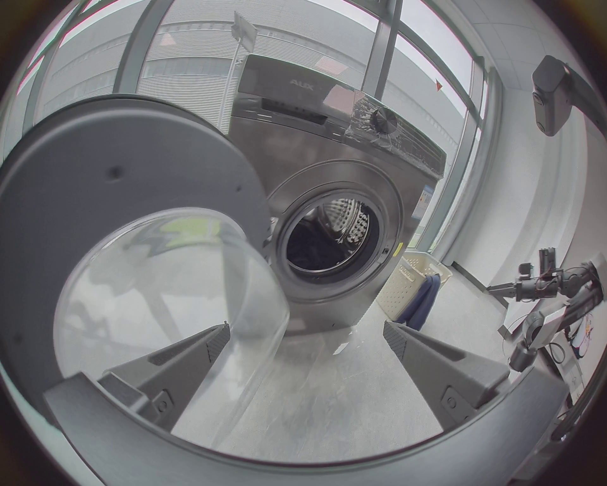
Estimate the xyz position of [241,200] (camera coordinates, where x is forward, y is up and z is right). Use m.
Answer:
(0.191, 0.051, -0.076)

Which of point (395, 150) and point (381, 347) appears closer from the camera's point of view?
point (395, 150)

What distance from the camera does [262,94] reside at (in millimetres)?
208

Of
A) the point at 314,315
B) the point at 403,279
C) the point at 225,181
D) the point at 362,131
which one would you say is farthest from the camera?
the point at 403,279

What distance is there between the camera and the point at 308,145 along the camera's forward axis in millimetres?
285

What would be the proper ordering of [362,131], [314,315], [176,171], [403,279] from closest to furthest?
1. [176,171]
2. [362,131]
3. [314,315]
4. [403,279]

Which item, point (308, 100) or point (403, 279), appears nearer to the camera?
point (308, 100)

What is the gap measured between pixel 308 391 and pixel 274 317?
46.2 centimetres

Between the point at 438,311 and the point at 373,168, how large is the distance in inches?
50.42

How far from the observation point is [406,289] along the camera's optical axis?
0.754 m

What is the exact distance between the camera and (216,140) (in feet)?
0.390

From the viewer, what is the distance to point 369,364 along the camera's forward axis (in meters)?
0.588

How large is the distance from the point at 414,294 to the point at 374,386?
472mm

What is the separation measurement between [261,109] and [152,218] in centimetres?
25.4

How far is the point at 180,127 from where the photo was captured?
0.083 m

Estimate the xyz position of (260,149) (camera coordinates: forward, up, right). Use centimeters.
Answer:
(26.8, 16.8, -7.8)

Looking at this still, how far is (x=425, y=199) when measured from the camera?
434 mm

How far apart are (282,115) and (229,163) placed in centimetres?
17.7

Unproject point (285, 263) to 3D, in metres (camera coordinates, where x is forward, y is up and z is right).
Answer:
(0.426, -0.055, -0.048)

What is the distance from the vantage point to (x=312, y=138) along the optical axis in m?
0.278

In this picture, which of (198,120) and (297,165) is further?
(297,165)

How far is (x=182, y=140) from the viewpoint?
8.9cm

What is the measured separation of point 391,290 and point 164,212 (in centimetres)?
101.2
